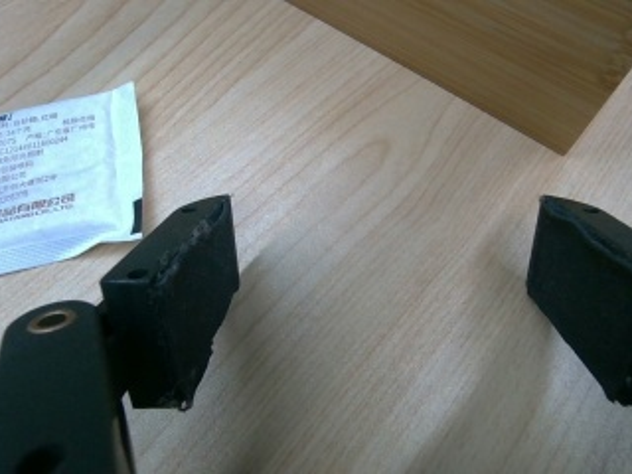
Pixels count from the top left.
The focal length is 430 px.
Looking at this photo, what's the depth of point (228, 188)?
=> Roughly 0.114 m.
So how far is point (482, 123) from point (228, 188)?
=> Roughly 0.073 m.
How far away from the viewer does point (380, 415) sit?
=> Roughly 0.088 m.
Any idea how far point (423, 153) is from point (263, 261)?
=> Roughly 0.052 m.
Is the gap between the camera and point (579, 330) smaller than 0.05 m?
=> No.
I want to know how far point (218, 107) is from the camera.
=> Roughly 0.126 m.
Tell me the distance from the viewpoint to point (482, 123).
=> Roughly 0.119 m.
